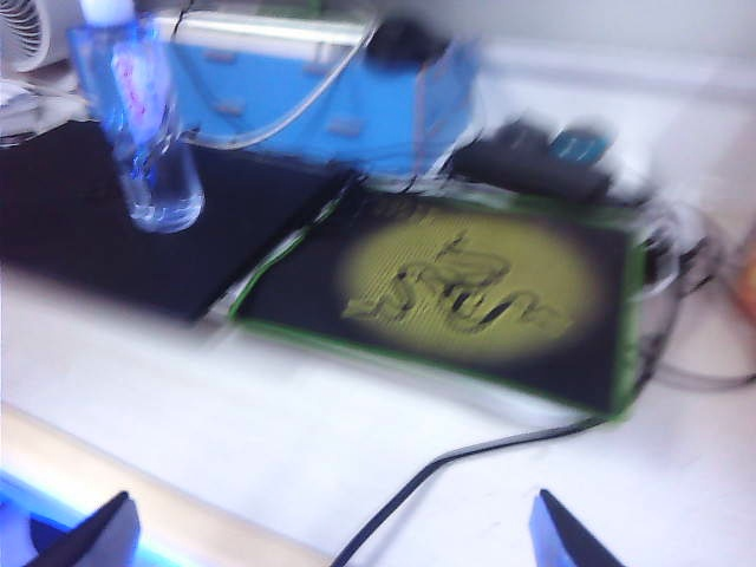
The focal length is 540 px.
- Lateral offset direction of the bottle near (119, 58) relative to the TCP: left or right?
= left
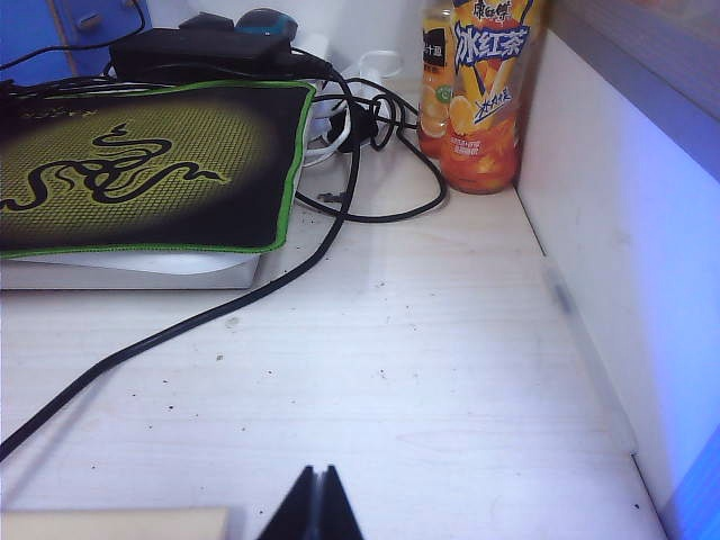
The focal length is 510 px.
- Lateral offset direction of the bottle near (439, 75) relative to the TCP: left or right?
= right
